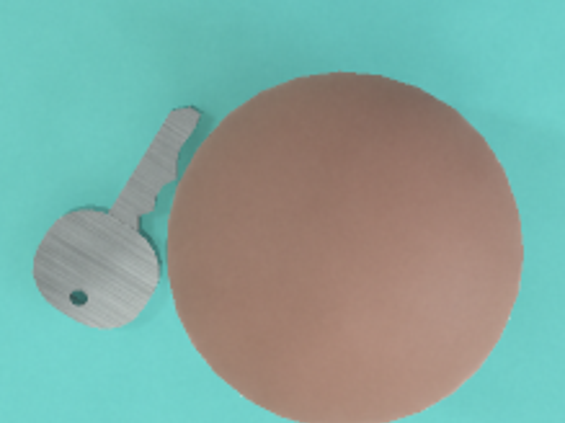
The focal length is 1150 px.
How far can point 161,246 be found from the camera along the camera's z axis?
0.257 meters

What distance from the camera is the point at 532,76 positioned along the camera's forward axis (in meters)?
0.236

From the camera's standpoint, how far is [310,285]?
18.4 cm

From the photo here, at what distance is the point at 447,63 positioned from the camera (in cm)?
23.7

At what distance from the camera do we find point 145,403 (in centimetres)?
26.9

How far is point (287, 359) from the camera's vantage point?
0.190 metres

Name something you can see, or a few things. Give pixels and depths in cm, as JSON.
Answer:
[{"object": "key", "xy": [112, 241], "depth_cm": 25.4}, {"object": "ball", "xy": [344, 248], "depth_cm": 18.3}]

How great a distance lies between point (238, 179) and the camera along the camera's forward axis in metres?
0.192
